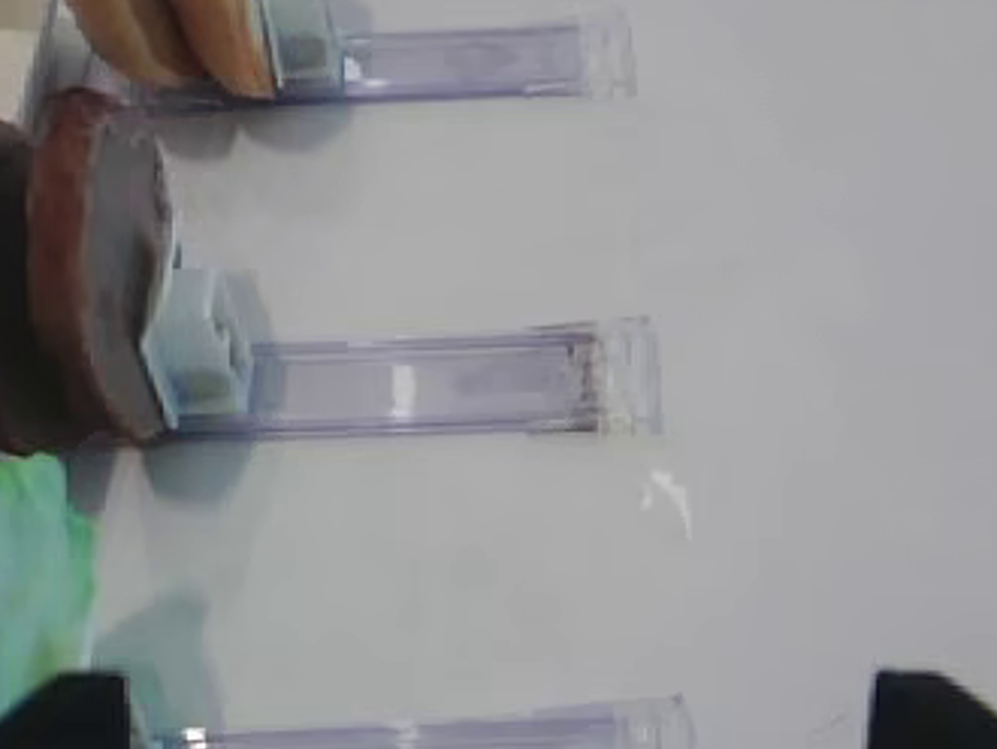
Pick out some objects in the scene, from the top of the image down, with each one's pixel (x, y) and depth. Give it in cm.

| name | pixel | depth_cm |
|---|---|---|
| brown burger patty | [98, 215] | 35.8 |
| clear plastic dispenser rail | [602, 376] | 42.7 |

